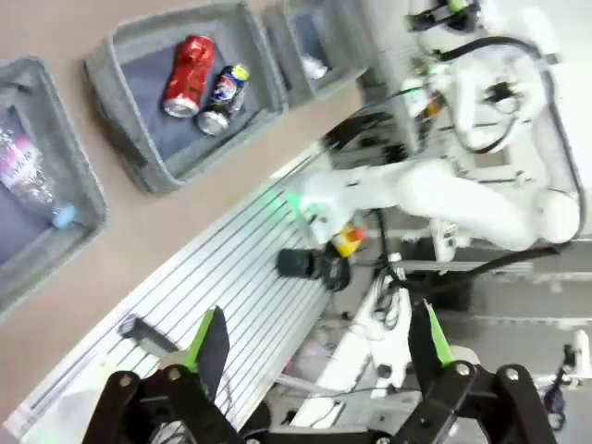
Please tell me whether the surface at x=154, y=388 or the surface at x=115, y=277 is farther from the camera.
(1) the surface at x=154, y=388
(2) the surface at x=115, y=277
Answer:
2
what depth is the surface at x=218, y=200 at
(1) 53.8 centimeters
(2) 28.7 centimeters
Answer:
1
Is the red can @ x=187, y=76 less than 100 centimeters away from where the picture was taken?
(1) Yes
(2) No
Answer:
1
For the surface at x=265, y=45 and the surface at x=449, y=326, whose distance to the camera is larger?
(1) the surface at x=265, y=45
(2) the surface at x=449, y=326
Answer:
2
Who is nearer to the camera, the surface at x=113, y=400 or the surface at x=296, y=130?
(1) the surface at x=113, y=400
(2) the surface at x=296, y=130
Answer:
1
